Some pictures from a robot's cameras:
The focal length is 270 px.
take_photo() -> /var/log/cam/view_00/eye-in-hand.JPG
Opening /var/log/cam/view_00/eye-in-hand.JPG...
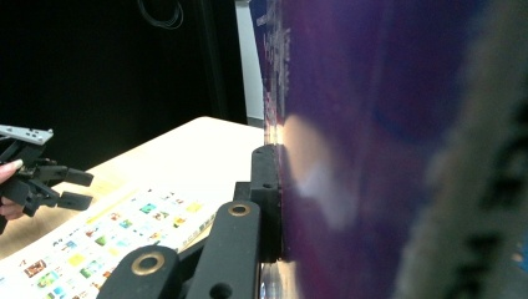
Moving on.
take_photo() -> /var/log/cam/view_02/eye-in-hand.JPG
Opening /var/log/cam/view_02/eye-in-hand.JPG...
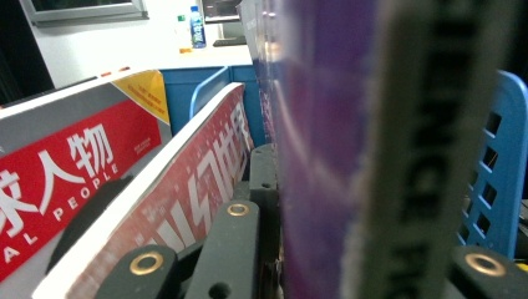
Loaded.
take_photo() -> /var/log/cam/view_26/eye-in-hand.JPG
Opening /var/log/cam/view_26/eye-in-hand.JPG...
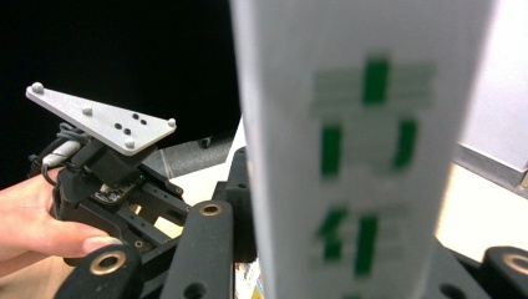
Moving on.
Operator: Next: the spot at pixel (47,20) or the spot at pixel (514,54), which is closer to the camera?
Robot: the spot at pixel (47,20)
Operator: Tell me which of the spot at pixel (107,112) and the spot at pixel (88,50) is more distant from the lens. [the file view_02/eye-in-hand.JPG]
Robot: the spot at pixel (88,50)
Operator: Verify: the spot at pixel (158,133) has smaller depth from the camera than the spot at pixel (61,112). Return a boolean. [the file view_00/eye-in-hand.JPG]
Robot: false
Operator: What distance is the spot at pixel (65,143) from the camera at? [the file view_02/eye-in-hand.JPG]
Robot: approx. 0.15 meters
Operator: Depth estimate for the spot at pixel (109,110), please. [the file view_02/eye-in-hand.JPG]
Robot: approx. 0.18 meters
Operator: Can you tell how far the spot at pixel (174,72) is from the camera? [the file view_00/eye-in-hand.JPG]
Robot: approx. 1.67 meters
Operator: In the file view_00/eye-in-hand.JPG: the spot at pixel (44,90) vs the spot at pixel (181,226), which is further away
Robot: the spot at pixel (44,90)
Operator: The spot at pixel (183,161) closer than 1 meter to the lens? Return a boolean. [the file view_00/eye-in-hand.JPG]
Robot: true
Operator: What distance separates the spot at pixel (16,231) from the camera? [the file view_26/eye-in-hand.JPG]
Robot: approx. 0.18 meters
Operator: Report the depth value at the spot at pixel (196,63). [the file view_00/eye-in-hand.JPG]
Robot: approx. 1.73 meters
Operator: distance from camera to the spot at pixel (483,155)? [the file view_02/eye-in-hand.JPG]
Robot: approx. 0.16 meters
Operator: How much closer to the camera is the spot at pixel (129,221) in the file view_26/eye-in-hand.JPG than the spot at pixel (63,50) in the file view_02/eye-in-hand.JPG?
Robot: 1.17 meters
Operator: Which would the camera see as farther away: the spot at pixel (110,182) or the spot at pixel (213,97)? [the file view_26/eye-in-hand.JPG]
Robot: the spot at pixel (213,97)
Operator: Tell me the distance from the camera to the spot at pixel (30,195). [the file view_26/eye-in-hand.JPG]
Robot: approx. 0.19 meters
